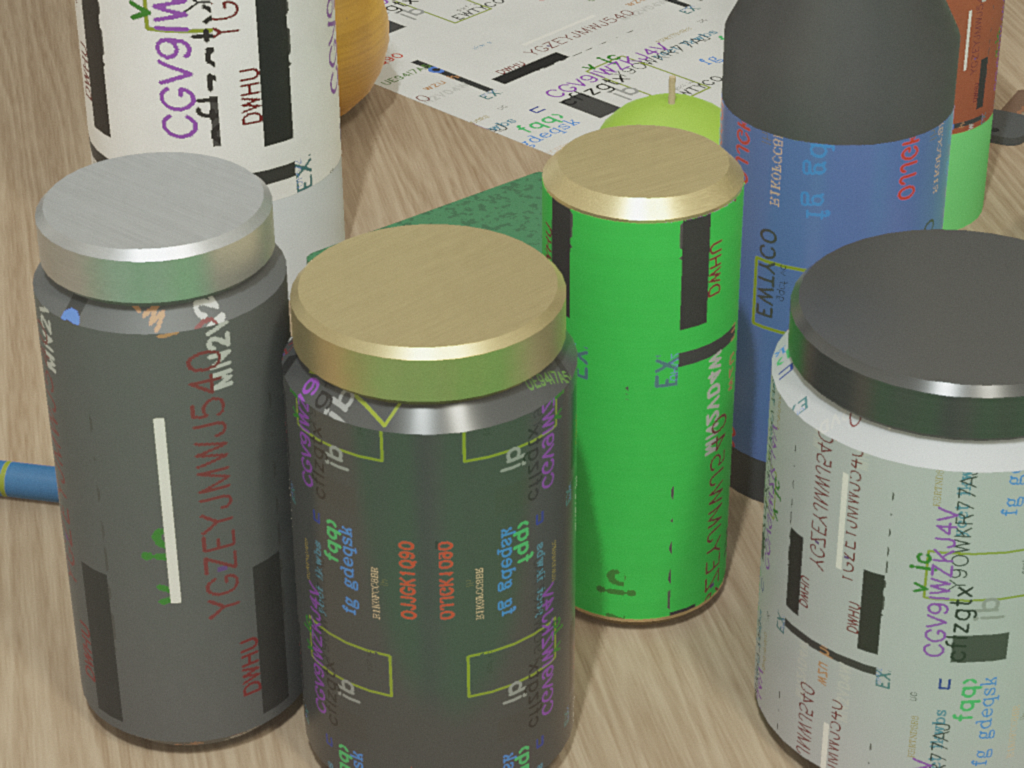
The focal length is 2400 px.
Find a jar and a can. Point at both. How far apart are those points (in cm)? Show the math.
Jar: pixel (171, 441), depth ≈ 57.9 cm
Can: pixel (649, 360), depth ≈ 63.0 cm
Difference in the image plane ≈ 12.0 cm
Depth difference = 63.0 - 57.9 = 5.1 cm
Total distance = √(difference in the image plane² + depth difference²) = √(12.0² + 5.1²) = 13.0 cm
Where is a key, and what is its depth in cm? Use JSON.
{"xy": [1009, 122], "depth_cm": 96.0}
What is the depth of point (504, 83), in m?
1.004
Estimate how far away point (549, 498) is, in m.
0.576
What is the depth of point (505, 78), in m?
1.009
